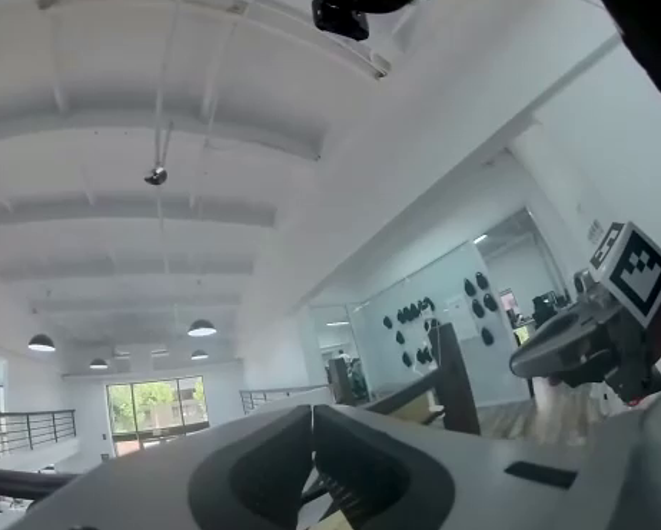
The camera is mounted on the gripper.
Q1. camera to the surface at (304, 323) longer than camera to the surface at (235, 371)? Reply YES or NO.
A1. NO.

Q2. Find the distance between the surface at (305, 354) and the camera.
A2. Roughly 3.18 meters.

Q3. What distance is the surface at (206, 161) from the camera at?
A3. Roughly 2.19 meters.

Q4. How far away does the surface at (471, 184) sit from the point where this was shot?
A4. Roughly 2.34 meters.

